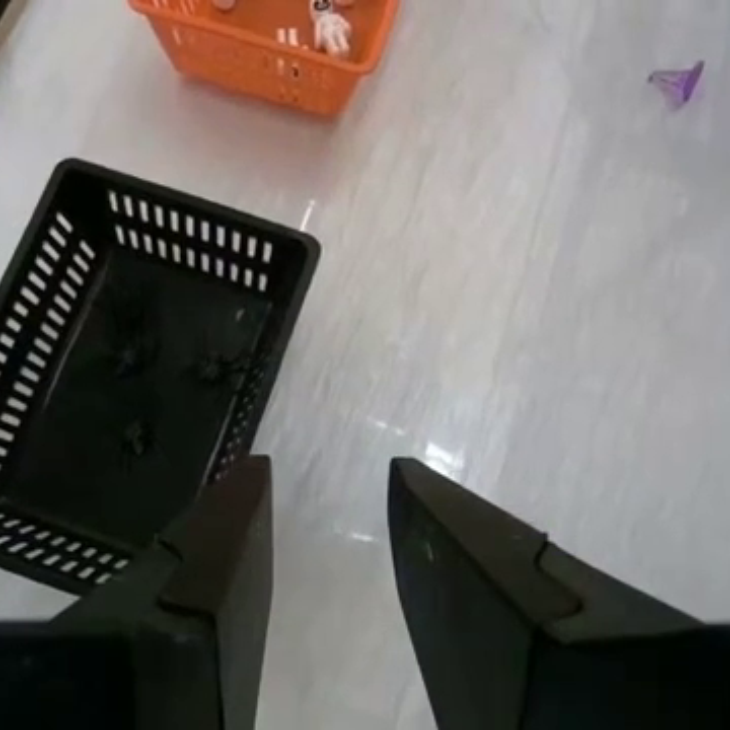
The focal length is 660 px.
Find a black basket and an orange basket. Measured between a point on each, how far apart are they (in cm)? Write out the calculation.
Black basket: at (108, 402), depth ~ 29.3 cm
Orange basket: at (238, 47), depth ~ 28.8 cm
Difference in the image plane ~ 16.7 cm
Depth difference = 29.3 - 28.8 = 0.5 cm
Distance = sqrt(difference in the image plane**2 + depth difference**2) = sqrt(16.7**2 + 0.5**2) = 16.7 cm
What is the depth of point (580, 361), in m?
0.307
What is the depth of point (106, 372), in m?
0.295
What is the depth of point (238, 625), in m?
0.068
